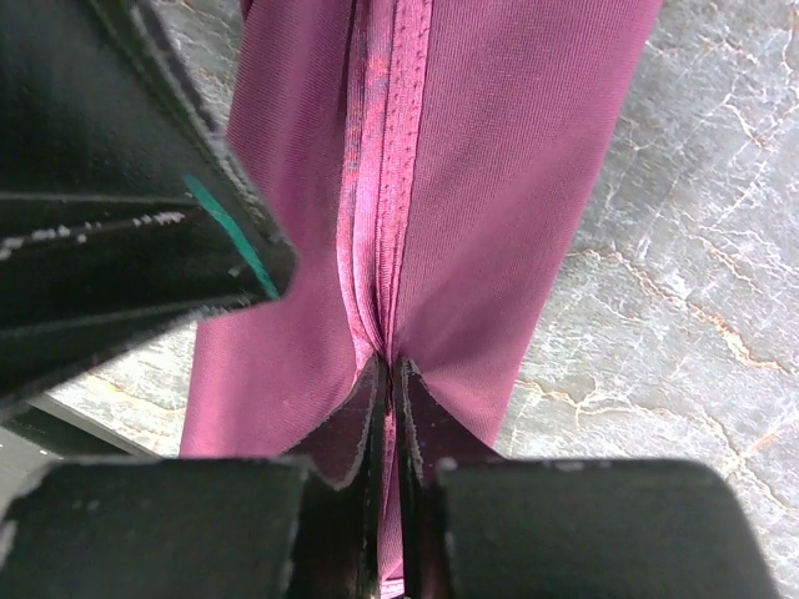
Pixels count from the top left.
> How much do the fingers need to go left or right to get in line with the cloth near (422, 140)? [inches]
right 0.3 inches
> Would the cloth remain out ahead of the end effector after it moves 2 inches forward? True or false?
false
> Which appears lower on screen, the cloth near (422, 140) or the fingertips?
the fingertips
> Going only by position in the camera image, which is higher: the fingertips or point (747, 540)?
the fingertips
